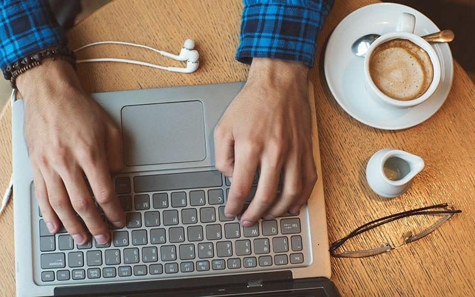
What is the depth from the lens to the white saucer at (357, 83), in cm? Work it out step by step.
Edge pixels: (323, 68), (454, 68)
True size across the line of sight ≈ 18.0 cm
Size in the image = 454 - 323 = 131 px
Focal length ≈ 430 px
Distance = focal length × true size / size in the image = 430 × 18.0 / 131 = 59.1 cm
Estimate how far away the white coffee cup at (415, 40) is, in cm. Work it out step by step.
Edge pixels: (382, 35), (423, 102)
True size across the line of sight ≈ 10.0 cm
Size in the image = √((423 - 382)² + (102 - 35)²) = 79 px
Distance = focal length × true size / size in the image = 430 × 10.0 / 79 = 54.4 cm
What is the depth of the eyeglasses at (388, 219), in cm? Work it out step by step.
Edge pixels: (329, 253), (459, 210)
True size across the line of sight ≈ 18.5 cm
Size in the image = √((459 - 329)² + (253 - 210)²) = 137 px
Distance = focal length × true size / size in the image = 430 × 18.5 / 137 = 58.1 cm
